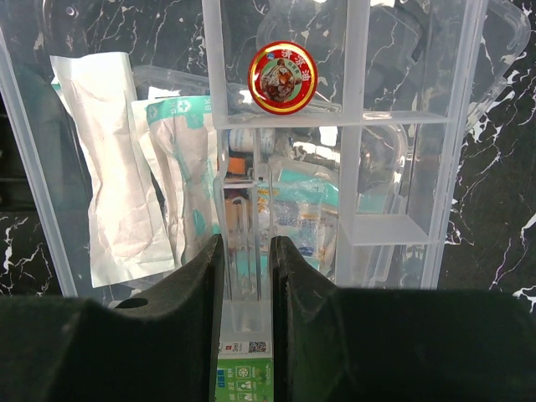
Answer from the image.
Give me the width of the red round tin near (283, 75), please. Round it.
~3 centimetres
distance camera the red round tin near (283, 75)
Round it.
~13 centimetres
